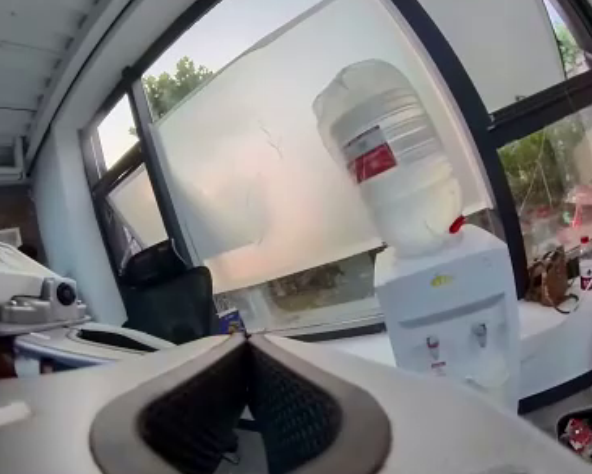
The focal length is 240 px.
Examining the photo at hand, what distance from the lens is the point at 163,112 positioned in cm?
141.6

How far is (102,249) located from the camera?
68.94 inches

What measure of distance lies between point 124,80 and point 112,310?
1.939 meters

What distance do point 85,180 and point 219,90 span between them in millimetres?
1609

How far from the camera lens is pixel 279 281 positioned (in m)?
1.428

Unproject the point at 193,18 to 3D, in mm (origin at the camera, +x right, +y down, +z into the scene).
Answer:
(-594, -1420, 1143)

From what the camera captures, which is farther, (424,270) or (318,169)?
(318,169)

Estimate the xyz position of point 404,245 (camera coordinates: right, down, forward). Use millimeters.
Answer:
(256, 22, 575)

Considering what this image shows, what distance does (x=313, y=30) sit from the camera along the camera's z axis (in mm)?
1004

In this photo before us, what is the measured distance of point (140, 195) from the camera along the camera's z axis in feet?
5.442

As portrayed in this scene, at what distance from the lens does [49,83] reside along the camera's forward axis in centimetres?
119.4

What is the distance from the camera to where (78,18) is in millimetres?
883

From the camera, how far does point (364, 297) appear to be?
127.8 centimetres

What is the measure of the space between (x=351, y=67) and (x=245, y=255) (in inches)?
43.76

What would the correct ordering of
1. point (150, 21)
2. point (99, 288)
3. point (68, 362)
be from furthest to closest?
point (99, 288), point (150, 21), point (68, 362)

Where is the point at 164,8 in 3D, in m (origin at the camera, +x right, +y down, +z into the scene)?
(-0.757, -1.454, 1.027)

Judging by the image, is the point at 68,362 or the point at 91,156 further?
the point at 91,156

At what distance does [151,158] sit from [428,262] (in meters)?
1.631

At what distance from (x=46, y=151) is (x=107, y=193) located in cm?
92.9

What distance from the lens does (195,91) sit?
1.286 metres

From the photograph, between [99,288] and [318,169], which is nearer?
[318,169]

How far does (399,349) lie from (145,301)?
108.3cm

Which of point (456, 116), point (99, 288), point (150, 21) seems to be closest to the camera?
point (456, 116)
